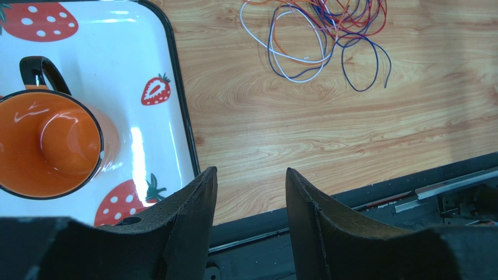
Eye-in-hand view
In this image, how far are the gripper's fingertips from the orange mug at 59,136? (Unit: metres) 0.24 m
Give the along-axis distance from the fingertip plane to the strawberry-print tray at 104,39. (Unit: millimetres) 192 mm
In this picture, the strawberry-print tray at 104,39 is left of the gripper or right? Left
